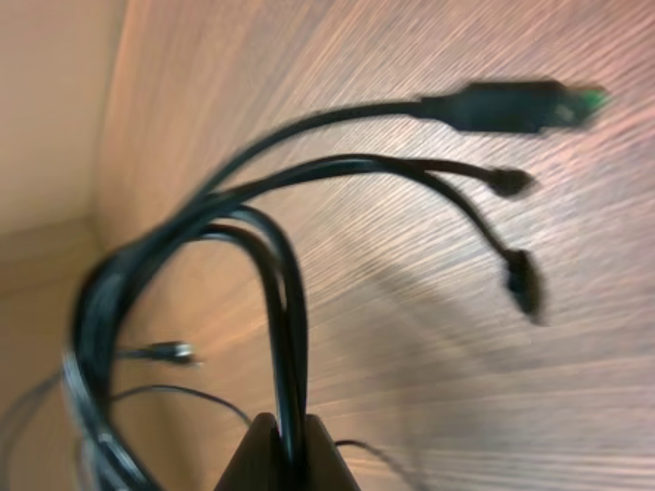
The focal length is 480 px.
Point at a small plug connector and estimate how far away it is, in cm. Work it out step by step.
Location: (516, 107)
Opposite edges: (422, 107), (601, 107)
Size in pixels = 601 − 422 = 179 px
Actual size ≈ 8.5 cm
Depth = focal length × actual size ÷ size in pixels = 480 × 8.5 ÷ 179 = 22.8 cm
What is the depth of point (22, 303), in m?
0.90
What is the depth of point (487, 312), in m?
0.26
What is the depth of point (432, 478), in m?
0.34
